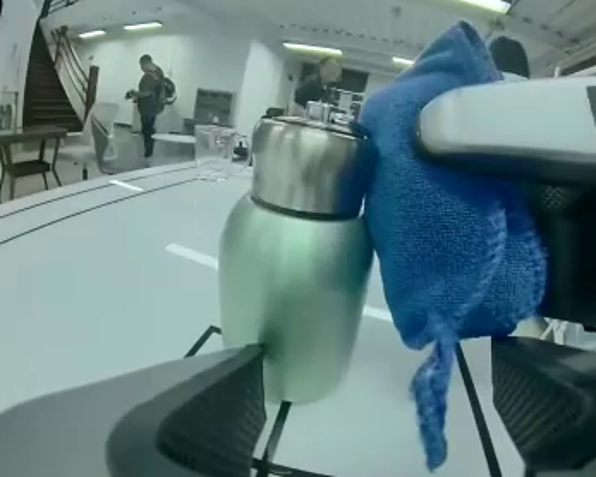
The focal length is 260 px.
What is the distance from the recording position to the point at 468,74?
0.083m

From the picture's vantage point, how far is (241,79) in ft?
14.029

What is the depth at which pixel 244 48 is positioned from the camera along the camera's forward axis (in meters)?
4.056

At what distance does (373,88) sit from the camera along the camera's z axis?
4.032 meters

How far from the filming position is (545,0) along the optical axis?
3.626 feet
